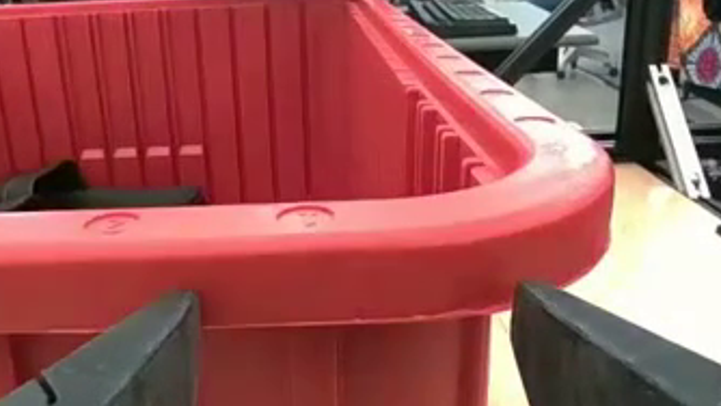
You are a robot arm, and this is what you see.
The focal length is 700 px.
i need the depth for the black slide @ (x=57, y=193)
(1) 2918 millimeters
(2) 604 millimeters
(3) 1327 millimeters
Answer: 2
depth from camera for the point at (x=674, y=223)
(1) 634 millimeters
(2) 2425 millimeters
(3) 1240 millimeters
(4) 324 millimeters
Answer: 1
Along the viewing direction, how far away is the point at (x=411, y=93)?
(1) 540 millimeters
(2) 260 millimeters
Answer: 2
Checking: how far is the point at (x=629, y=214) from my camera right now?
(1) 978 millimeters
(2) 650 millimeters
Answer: 2
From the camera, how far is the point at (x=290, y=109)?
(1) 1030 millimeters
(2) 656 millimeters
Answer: 2
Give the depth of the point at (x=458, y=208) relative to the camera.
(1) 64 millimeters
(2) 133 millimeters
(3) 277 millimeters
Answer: 2
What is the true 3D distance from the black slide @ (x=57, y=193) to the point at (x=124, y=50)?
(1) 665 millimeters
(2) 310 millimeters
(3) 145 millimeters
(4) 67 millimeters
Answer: 3
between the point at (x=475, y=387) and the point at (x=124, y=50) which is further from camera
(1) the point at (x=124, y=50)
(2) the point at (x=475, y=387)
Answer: 1
